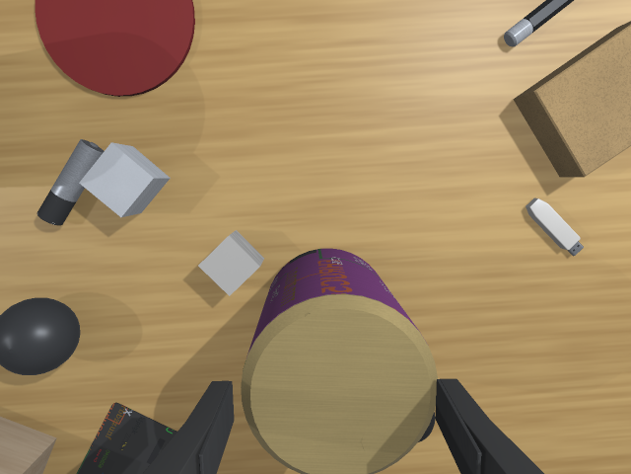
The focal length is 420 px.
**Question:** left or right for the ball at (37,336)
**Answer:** left

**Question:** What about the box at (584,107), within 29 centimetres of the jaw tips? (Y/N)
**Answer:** Y

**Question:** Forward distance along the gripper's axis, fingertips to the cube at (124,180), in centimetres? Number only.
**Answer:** 8.0

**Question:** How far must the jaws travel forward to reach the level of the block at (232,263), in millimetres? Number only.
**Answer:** 83

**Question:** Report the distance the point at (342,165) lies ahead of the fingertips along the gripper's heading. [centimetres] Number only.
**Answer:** 11.1

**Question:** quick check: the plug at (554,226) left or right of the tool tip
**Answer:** right

